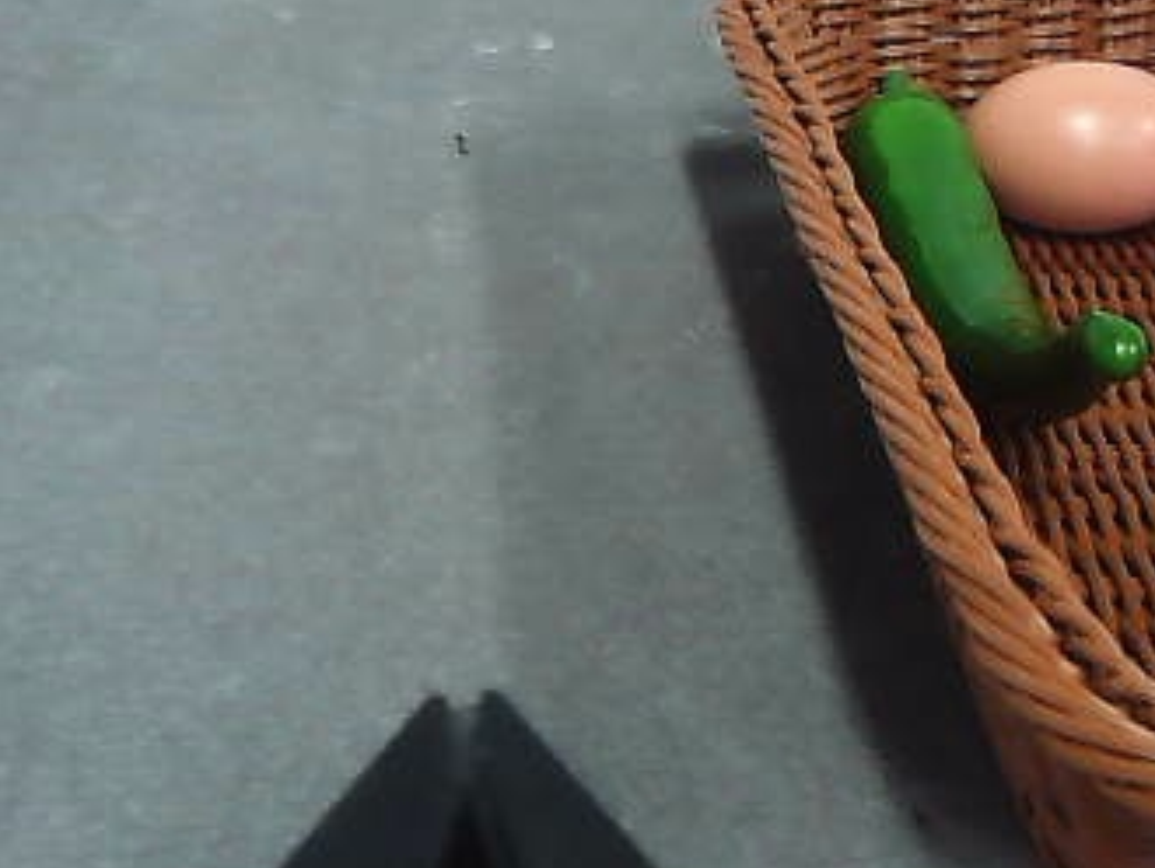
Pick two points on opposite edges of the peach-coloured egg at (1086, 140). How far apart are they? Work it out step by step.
Physical span: about 4.4 cm
Edges: (1086, 61), (1086, 232)
Span in the image = 232 - 61 = 171 px
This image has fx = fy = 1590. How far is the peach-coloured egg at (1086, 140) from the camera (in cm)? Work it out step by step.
Distance from the camera = focal length * physical span / span in the image = 1590 * 4.4 / 171 = 40.9 cm
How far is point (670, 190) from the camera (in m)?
0.454
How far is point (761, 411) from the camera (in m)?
0.365
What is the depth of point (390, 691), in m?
0.288
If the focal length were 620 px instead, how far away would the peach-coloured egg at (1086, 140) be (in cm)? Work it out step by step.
Distance from the camera = focal length * physical span / span in the image = 620 * 4.4 / 171 = 16.0 cm
